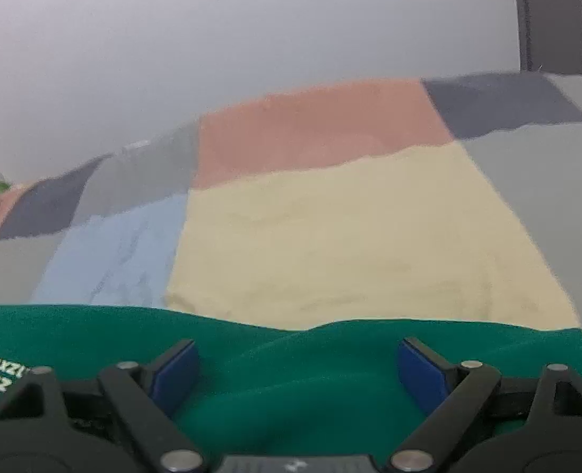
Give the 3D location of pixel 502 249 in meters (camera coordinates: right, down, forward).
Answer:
(0.126, 0.006, 0.211)

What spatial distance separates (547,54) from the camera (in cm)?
110.3

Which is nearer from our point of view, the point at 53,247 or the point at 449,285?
the point at 449,285

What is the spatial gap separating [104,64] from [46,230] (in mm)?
1193

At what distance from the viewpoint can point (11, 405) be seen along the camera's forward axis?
65 millimetres

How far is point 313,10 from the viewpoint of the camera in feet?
4.06

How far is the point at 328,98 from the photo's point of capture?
39.6 cm

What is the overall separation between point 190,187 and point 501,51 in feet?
4.95

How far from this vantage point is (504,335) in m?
0.14

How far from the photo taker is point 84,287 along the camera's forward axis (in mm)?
297

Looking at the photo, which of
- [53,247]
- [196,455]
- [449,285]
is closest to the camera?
[196,455]

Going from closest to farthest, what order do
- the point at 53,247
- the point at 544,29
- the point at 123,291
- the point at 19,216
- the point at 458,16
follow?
the point at 123,291
the point at 53,247
the point at 19,216
the point at 544,29
the point at 458,16

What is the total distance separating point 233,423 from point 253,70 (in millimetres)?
1422

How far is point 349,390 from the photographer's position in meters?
0.12

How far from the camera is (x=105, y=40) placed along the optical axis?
48.78 inches

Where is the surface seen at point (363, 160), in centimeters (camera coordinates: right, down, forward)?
(6.0, -6.4, 32.2)

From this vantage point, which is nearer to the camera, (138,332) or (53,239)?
(138,332)

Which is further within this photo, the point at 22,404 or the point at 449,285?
the point at 449,285

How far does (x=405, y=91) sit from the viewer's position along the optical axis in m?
0.38

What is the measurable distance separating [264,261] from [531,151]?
23.3 cm

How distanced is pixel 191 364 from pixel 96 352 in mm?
62

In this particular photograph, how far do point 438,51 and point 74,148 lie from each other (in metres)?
1.53

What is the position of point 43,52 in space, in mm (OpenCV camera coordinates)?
(-989, -754, 1221)
